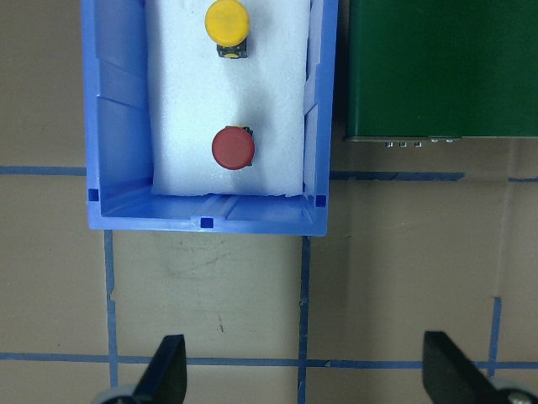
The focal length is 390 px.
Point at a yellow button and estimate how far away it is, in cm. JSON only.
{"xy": [226, 22], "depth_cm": 33.1}
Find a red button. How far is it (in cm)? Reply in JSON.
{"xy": [233, 147], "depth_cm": 34.3}
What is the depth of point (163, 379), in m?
0.12
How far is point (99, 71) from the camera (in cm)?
31.6
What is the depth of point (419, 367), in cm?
49.3
